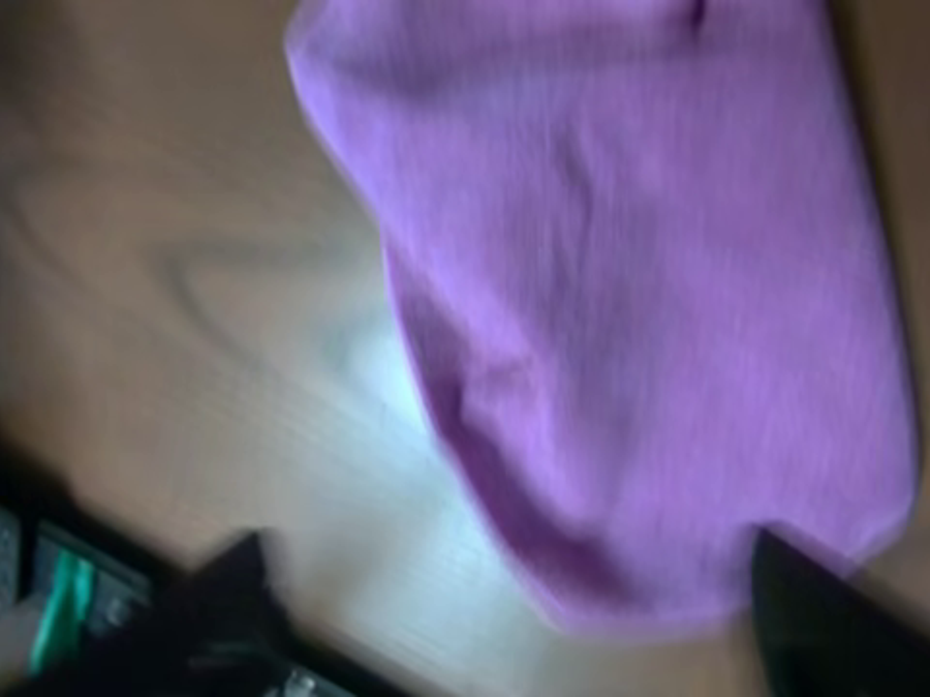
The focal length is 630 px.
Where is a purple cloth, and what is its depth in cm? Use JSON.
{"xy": [595, 153], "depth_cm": 18.9}
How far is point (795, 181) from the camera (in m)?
0.187
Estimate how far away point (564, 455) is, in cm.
23.2
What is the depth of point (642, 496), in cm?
24.3
